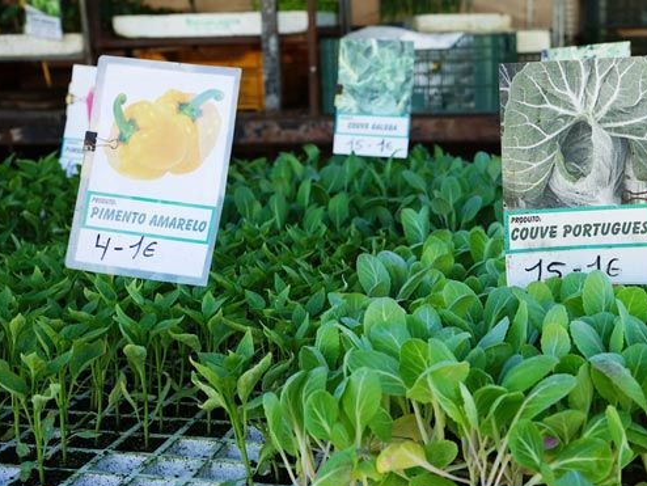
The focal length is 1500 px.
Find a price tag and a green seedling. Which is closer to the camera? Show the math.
Price tag: pixel (155, 169), depth ≈ 149.7 cm
Green seedling: pixel (233, 391), depth ≈ 123.2 cm
Comparison: 123.2 < 149.7
Closer to the camera: green seedling
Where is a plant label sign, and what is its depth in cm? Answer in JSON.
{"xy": [584, 167], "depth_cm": 133.4}
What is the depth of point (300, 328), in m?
1.307
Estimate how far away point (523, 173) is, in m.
1.341
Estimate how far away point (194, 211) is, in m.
1.480
